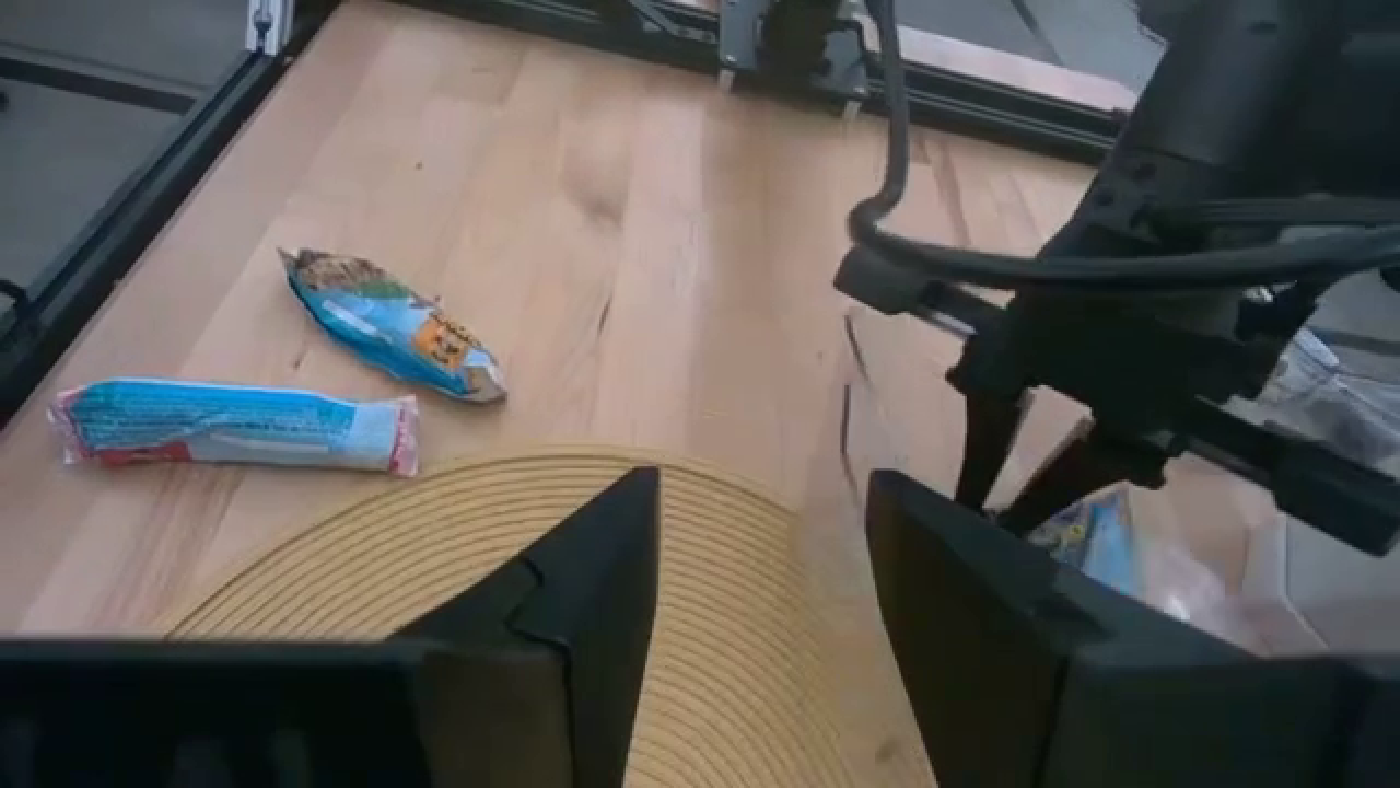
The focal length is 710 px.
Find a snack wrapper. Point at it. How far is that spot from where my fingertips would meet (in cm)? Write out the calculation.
Where the fingertips would meet: pixel (765, 512), depth ≈ 10.9 cm
Snack wrapper: pixel (377, 316), depth ≈ 33.2 cm
Forward = object depth - fingertip depth = 33.2 - 10.9 = 22.3 cm
Right of the fingertips ≈ -16.1 cm
Down from the fingertips ≈ -5.4 cm
Total distance = √(forward² + right² + down²) = √(22.3² + (-16.1)² + (-5.4)²) = 28.0 cm
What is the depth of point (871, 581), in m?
0.326
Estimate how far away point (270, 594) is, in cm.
26.3
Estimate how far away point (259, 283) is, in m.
0.354
